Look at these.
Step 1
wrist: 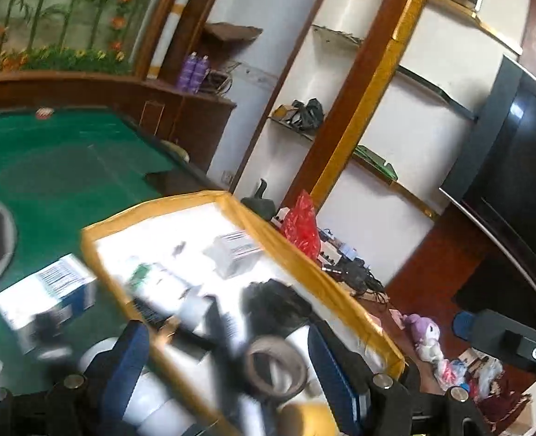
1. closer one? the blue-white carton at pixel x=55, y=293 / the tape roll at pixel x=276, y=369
The closer one is the blue-white carton.
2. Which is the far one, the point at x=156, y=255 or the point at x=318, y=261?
Looks like the point at x=318, y=261.
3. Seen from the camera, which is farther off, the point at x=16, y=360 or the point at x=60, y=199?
It's the point at x=60, y=199.
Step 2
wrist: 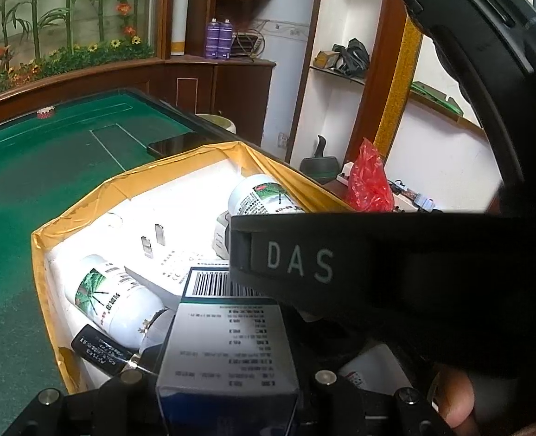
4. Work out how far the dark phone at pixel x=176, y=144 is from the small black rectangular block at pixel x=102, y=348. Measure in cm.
Just about 26.8 centimetres.
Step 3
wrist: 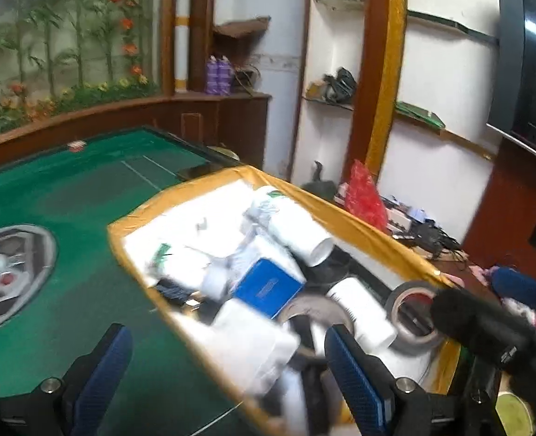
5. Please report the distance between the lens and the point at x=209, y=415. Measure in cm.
Around 14.4 centimetres.
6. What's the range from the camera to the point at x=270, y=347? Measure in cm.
It's roughly 14.2 centimetres from the lens.
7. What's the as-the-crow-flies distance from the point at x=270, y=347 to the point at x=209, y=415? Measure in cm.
About 6.4 centimetres, straight-line.
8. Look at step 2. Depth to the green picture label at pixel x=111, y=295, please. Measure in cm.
About 12.0 centimetres.
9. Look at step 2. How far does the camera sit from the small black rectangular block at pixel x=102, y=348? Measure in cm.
It's 11.1 centimetres away.
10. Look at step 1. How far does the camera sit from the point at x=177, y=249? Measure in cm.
26.0 centimetres, roughly.
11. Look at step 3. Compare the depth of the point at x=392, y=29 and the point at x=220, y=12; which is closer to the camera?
That would be the point at x=392, y=29.
